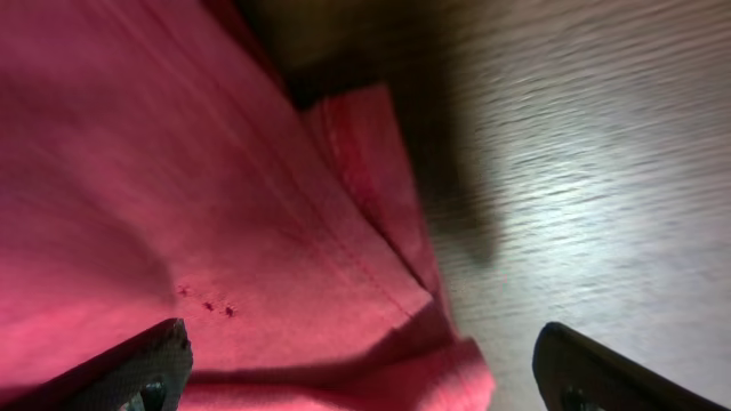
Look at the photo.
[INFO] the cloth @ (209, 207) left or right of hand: left
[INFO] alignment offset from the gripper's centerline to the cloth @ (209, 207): 3.8 cm left; 3.2 cm up
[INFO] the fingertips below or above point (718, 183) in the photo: below
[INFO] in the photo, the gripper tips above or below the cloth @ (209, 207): below
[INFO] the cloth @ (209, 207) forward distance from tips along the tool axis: 1.1 cm
